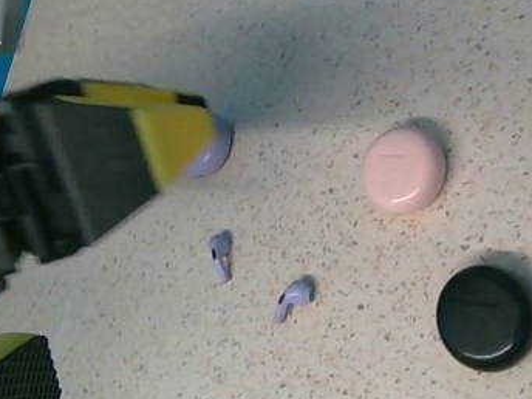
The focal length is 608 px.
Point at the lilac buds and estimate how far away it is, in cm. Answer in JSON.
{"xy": [293, 298], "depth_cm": 35.8}
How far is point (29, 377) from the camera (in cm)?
8.7
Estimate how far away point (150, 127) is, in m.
0.25
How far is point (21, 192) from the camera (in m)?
0.23
